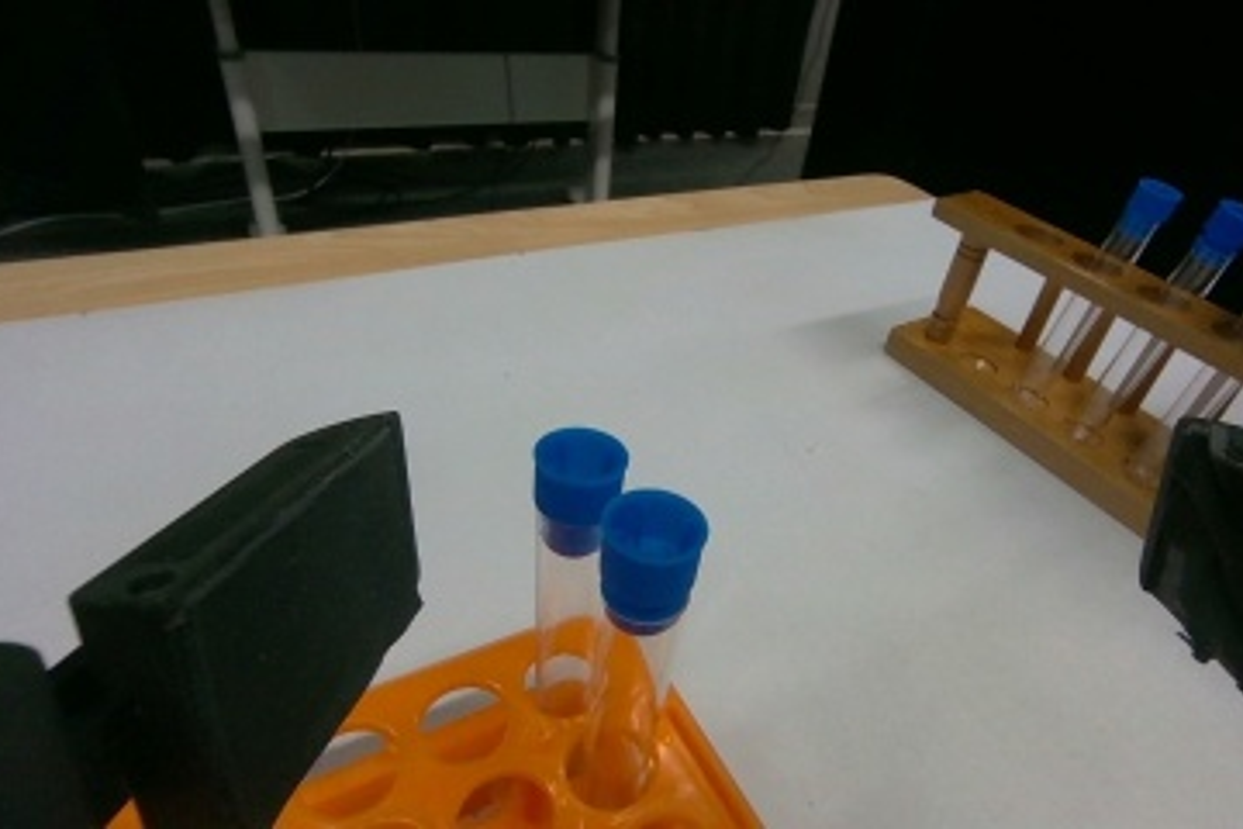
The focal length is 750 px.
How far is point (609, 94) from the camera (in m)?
1.73
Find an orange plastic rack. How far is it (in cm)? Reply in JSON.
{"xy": [450, 740], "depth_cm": 15.3}
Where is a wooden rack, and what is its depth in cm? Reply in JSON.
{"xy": [954, 347], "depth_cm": 38.2}
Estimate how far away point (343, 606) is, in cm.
7.2
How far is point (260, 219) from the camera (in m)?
1.51
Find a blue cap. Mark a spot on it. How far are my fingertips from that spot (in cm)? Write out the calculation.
Where the fingertips would meet: pixel (771, 466), depth ≈ 11.4 cm
Blue cap: pixel (654, 526), depth ≈ 12.0 cm
Ahead = object depth - fingertip depth = 12.0 - 11.4 = 0.6 cm
Right of the fingertips ≈ -1.8 cm
Down from the fingertips ≈ 1.0 cm
Straight-line distance = sqrt(ahead^2 + right^2 + down^2) = sqrt(0.6^2 + (-1.8)^2 + 1.0^2) = 2.1 cm
